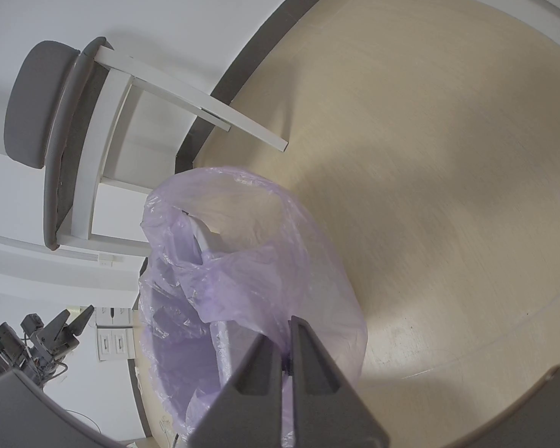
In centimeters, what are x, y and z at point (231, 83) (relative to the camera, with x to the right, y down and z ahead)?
(-20.0, -56.9, 68.0)

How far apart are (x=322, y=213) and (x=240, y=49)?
28.22 inches

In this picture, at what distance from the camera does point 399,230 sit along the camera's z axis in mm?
255

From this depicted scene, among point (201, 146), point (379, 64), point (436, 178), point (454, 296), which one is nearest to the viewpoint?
point (454, 296)

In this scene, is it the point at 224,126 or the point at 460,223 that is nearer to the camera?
the point at 460,223

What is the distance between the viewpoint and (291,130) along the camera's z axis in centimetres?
44.8

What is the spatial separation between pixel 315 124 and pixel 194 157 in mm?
733

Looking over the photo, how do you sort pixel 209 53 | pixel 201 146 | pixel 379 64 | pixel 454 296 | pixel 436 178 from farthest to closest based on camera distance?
pixel 201 146
pixel 209 53
pixel 379 64
pixel 436 178
pixel 454 296

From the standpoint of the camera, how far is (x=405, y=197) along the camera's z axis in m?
0.255

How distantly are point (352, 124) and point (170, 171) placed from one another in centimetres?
78.8

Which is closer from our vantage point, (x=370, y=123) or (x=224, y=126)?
(x=370, y=123)

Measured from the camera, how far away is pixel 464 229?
19.3cm

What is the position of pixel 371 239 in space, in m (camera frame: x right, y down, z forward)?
(0.140, 0.024, 0.284)

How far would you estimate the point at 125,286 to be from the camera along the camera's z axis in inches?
41.36

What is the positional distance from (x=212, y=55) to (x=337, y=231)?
0.770 m

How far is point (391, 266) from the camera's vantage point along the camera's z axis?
0.841 feet

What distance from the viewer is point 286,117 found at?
47.1 centimetres

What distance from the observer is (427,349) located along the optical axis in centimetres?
19.6

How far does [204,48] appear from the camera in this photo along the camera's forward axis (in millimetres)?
537

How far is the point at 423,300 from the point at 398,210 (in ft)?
0.430

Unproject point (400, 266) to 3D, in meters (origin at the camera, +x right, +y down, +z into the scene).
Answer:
(0.169, 0.061, 0.247)

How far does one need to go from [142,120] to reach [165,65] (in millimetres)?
252
